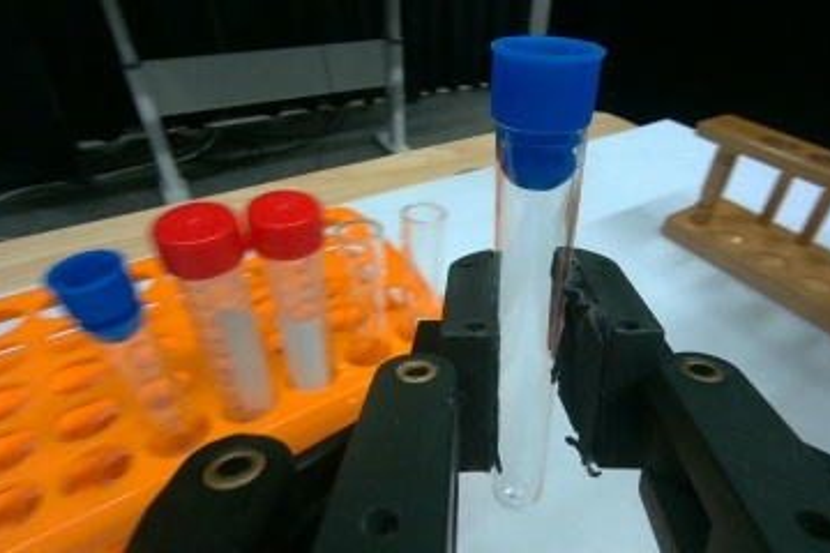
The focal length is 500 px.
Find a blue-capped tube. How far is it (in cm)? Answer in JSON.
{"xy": [545, 65], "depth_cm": 5.7}
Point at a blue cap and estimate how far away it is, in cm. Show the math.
Pixel: (88, 282)
Opposite edges: (77, 254), (111, 342)
Span in the image = √((111 − 77)² + (342 − 254)²) = 94 px
Actual span ≈ 2.3 cm
Distance from the camera = focal length × actual span ÷ span in the image = 500 × 2.3 ÷ 94 = 12.2 cm
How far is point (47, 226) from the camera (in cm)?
137.1
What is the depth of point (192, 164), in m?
1.683
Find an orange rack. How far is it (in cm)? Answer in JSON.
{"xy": [79, 475], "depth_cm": 14.8}
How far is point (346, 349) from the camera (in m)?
0.194
